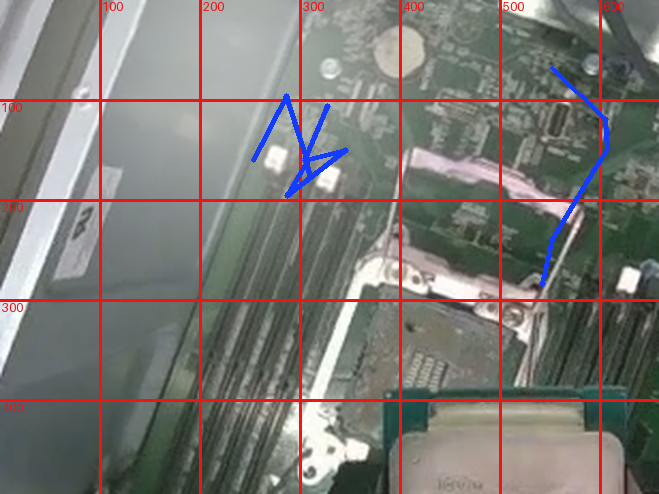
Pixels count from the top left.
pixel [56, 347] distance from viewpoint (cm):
24.1
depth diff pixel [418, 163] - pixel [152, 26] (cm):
12.3
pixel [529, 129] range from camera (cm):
31.5
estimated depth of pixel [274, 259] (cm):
33.0
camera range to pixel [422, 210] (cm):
32.2
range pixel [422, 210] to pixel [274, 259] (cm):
5.9
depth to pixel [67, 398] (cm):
26.5
